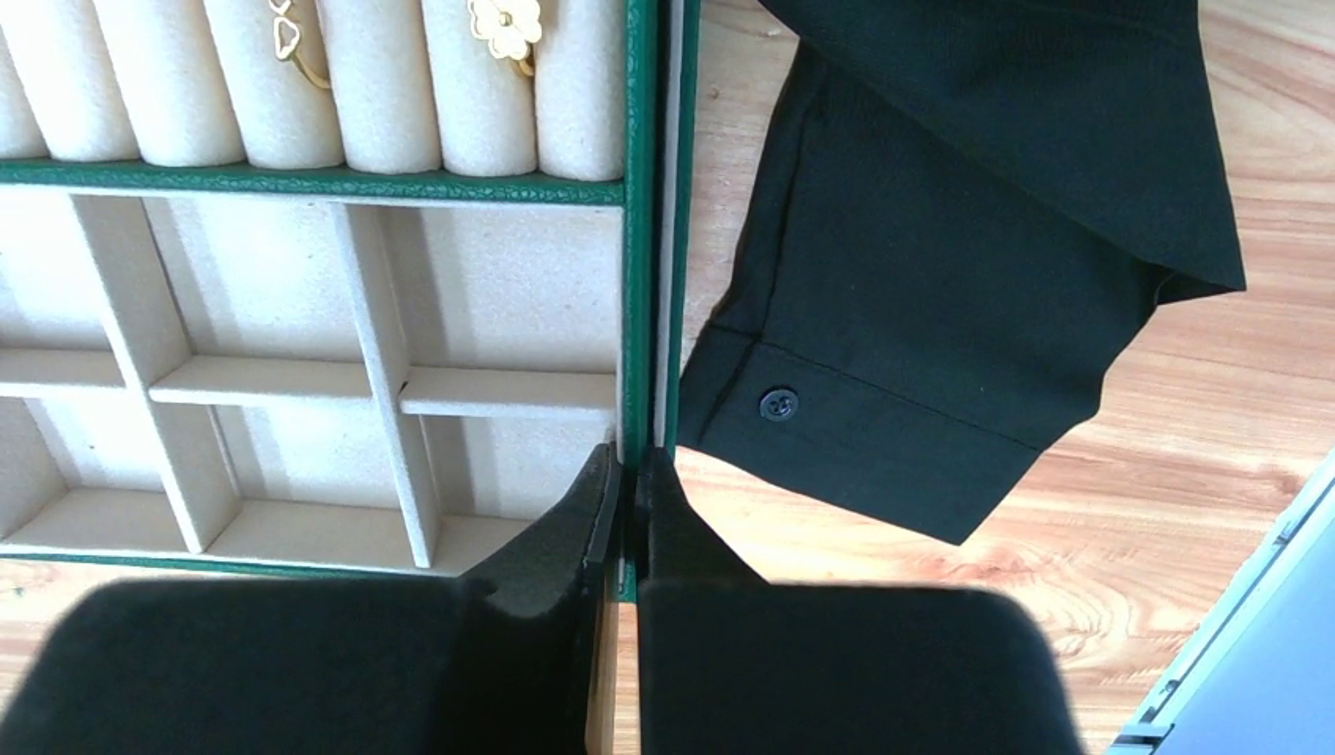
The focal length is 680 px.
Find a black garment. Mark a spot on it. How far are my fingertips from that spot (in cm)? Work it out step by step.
Where the fingertips would meet: at (634, 463), depth ≈ 14.9 cm
Black garment: at (989, 200), depth ≈ 18.5 cm
Forward = object depth − fingertip depth = 18.5 − 14.9 = 3.6 cm
Right of the fingertips ≈ 9.6 cm
Down from the fingertips ≈ -6.7 cm
Straight-line distance = √(forward² + right² + down²) = √(3.6² + 9.6² + (-6.7)²) = 12.2 cm
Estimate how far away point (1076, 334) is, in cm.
20.4
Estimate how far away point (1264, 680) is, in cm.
32.0
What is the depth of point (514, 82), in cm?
11.9
